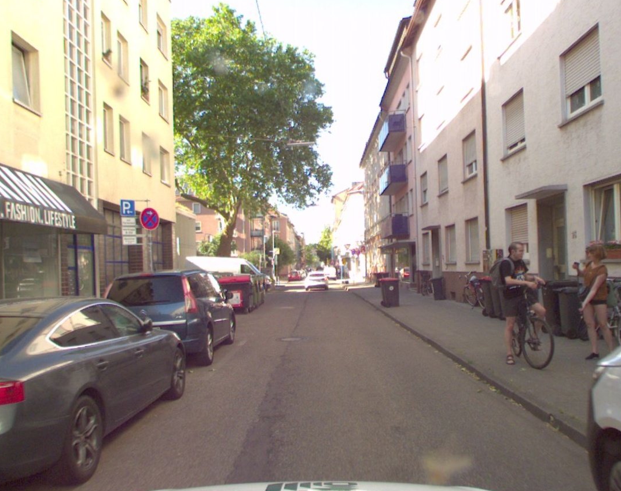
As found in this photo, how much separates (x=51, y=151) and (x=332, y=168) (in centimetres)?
3714

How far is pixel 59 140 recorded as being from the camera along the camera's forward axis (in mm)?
14232

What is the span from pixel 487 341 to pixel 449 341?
69cm

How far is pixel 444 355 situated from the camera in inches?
387

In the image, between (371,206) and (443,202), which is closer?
(443,202)

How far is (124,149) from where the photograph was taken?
19.5m

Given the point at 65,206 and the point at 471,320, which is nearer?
the point at 65,206

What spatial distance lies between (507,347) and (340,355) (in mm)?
2878

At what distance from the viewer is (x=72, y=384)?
3999 millimetres

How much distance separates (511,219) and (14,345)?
13.7 metres

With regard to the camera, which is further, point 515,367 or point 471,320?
point 471,320

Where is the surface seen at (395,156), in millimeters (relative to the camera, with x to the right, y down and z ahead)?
(5303, -5438, 35512)

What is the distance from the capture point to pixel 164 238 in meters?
25.1

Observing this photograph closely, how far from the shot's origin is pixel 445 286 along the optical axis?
2268 centimetres

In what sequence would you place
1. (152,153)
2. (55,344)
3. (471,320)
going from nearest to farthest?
(55,344) < (471,320) < (152,153)

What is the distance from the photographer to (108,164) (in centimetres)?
1743

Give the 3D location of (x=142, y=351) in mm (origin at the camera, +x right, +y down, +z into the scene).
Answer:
(-1684, 1051, 5541)

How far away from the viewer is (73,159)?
15.3m

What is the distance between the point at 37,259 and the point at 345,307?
12.0 metres

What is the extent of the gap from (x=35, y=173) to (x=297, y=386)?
8995 mm

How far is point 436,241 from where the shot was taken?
24466 mm

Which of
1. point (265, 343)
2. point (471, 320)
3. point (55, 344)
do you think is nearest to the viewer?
point (55, 344)

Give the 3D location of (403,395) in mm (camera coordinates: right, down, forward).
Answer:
(1112, 1791, 6717)
